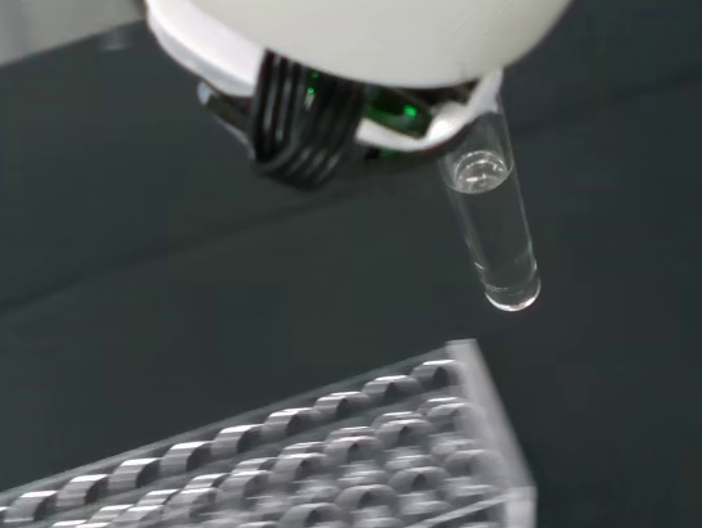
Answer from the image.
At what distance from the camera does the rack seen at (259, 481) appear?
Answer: 42.5 cm
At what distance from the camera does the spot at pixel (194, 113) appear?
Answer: 65.6 cm
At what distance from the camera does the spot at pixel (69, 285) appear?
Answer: 54.7 cm
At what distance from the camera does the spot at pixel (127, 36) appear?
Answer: 75.1 cm
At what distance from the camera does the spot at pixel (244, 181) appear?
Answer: 59.1 cm
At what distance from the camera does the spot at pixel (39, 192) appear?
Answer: 61.9 cm
